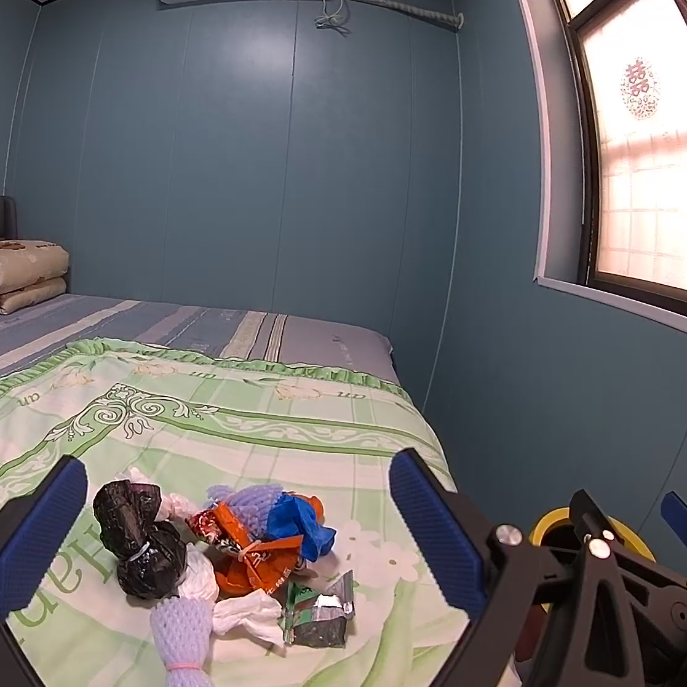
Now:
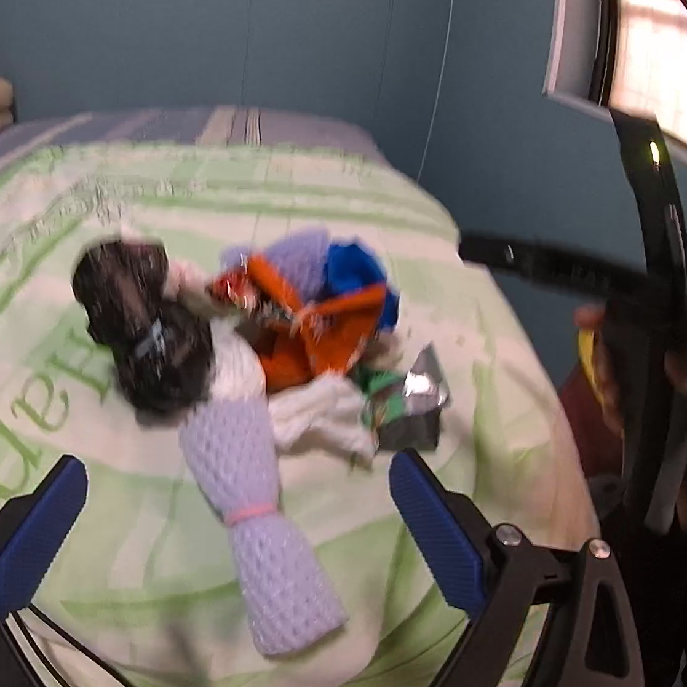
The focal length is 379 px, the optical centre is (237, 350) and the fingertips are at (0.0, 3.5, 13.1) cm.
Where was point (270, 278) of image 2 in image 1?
[228, 523]
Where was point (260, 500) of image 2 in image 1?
[189, 660]
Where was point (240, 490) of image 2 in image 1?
[177, 652]
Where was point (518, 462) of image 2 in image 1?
[417, 657]
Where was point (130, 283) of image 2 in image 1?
[131, 513]
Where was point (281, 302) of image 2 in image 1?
[234, 540]
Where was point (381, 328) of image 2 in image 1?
[303, 562]
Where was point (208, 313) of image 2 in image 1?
[187, 536]
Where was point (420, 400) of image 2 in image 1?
[326, 612]
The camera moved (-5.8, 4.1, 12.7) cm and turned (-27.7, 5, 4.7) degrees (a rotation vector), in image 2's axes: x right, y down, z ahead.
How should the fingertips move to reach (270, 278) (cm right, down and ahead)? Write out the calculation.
Same point in image 1: (228, 523)
Lens distortion: small
Without the rotation = (228, 523) rotated by (27.7, -5, -4.7) degrees = (202, 331)
Disparity in x = 202 - 270 = -68 px
Pixels from centre = 202 - 237 = -35 px
Depth = (focal length * move right - pixels from centre * move ahead) / disparity = (379 * (-5.8) - (-35) * 12.7) / (-68) = (-2198.2 - (-444.5)) / (-68) = -1753.7 / (-68) = 25.8 cm
Right of the camera = (x - centre x) * depth / focal length = (270 - 237) * 25.8 / 379 = 2.2 cm
Down from the camera = (y - centre y) * depth / focal length = (278 - 350) * 25.8 / 379 = -4.9 cm
Offset = (right, down, depth) - fingertips = (2.2, -4.9, 25.8) - (0.0, 3.5, 13.1) = (2.2, -8.4, 12.7) cm
Would closing now pinch that exact spot? no
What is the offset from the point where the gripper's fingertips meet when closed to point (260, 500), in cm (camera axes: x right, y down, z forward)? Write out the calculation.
Same point in image 1: (189, 660)
Lens distortion: large, but it mostly cancels out here
Without the rotation = (189, 660) rotated by (27.7, -5, -4.7) degrees = (182, 433)
Disparity in x = 182 - 260 = -78 px
Pixels from centre = 182 - 237 = -55 px
Depth = (focal length * move right - pixels from centre * move ahead) / disparity = (379 * (-5.8) - (-55) * 12.7) / (-78) = (-2198.2 - (-698.5)) / (-78) = -1499.7 / (-78) = 19.2 cm
Right of the camera ≈ 1.2 cm
Down from the camera ≈ 8.1 cm
Offset = (right, down, depth) - fingertips = (1.2, 8.1, 19.2) - (0.0, 3.5, 13.1) = (1.2, 4.6, 6.1) cm
Would closing now pinch that exact spot? no
